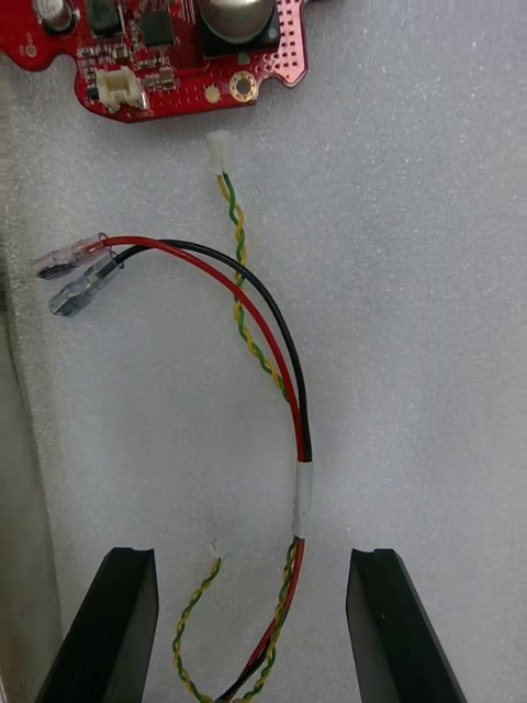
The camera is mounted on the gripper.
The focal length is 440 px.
(1) Give me the depth of the board @ x=166, y=49. [centimeters] Round it.
Solution: about 9 cm
(2) Which lies at the greater depth: the spot at x=32, y=85 or the spot at x=336, y=628?
Solution: the spot at x=336, y=628
(3) is the spot at x=313, y=8 closer than 14 cm to the camera
Write 1 for yes and 0 for no.
Solution: 1
